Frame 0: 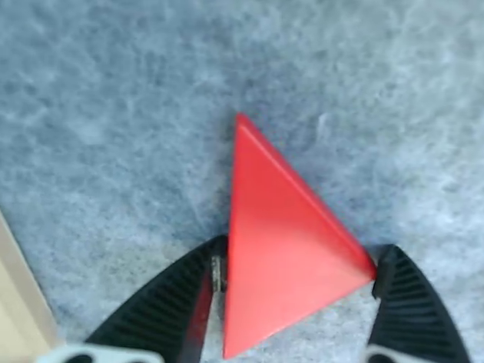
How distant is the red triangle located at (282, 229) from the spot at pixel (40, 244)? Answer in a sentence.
The Euclidean distance from the spot at pixel (40, 244) to the red triangle located at (282, 229) measures 0.09 metres.

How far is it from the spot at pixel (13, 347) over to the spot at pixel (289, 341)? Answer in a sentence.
A string stretched from the spot at pixel (13, 347) to the spot at pixel (289, 341) would measure 0.12 metres.

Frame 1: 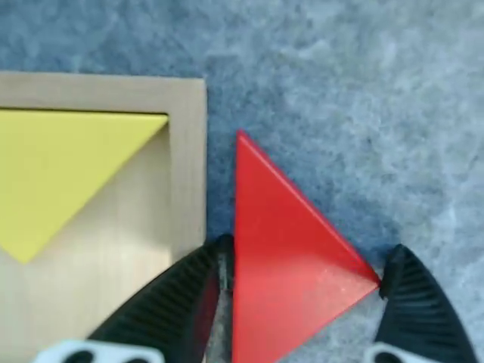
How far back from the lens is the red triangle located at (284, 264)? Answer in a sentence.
The range from the camera to the red triangle located at (284, 264) is 0.11 metres.

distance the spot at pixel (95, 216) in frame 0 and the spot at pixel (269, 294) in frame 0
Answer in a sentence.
The estimated distance from the spot at pixel (269, 294) in frame 0 to the spot at pixel (95, 216) in frame 0 is 0.06 metres.

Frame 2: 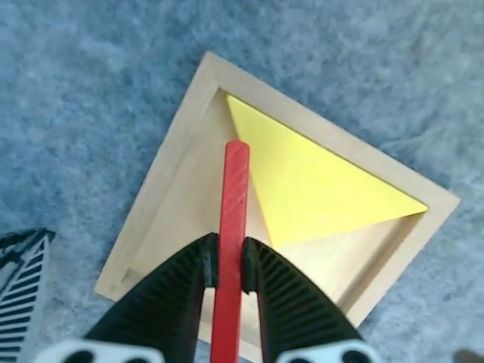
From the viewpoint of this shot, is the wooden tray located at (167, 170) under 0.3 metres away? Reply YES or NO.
YES

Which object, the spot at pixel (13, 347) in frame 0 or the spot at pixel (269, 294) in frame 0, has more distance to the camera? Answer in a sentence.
When the spot at pixel (13, 347) in frame 0 and the spot at pixel (269, 294) in frame 0 are compared by camera distance, the farther is the spot at pixel (13, 347) in frame 0.

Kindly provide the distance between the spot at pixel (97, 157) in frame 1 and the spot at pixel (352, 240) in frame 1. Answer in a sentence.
Measured point to point, the spot at pixel (97, 157) in frame 1 and the spot at pixel (352, 240) in frame 1 are 0.08 metres apart.

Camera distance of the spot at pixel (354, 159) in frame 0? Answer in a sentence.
From where the picture was taken, the spot at pixel (354, 159) in frame 0 is about 0.10 metres away.

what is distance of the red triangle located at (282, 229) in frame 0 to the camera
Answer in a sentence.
The depth of the red triangle located at (282, 229) in frame 0 is 0.10 metres.

